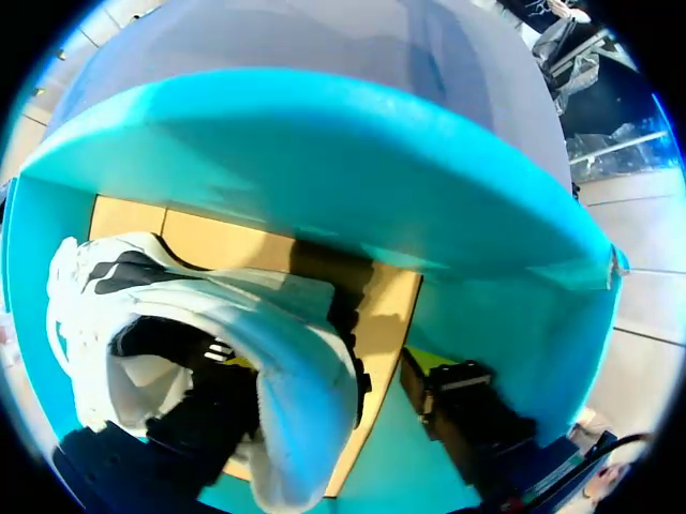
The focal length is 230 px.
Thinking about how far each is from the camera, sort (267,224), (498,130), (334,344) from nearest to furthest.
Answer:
(334,344) → (267,224) → (498,130)

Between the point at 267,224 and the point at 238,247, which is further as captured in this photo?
the point at 238,247

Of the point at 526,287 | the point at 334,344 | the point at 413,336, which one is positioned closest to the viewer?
the point at 526,287

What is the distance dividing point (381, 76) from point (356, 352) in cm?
24.5

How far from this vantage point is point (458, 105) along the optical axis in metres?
0.17

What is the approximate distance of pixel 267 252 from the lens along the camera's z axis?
0.15 metres

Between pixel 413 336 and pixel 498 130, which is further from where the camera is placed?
pixel 498 130

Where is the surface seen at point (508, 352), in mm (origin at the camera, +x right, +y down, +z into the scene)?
(60, 33, 61)

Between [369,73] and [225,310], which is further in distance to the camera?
[369,73]

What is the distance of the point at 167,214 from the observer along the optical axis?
0.14m

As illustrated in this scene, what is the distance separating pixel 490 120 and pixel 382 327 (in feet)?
0.78

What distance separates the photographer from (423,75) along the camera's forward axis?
162 millimetres

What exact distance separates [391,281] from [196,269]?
0.15 metres

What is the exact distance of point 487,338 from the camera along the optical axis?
76 mm

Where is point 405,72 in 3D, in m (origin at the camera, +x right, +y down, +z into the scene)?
(0.065, -0.191, 0.161)

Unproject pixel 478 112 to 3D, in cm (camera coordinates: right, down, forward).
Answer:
(14.4, -15.7, 16.7)

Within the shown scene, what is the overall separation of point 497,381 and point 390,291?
0.338 feet

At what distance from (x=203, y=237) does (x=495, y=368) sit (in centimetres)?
19.3

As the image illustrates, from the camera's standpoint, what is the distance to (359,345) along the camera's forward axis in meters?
0.16

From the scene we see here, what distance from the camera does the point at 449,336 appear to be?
10.5 centimetres

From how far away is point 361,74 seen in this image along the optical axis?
0.16 metres

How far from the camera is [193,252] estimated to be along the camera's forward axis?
0.485ft
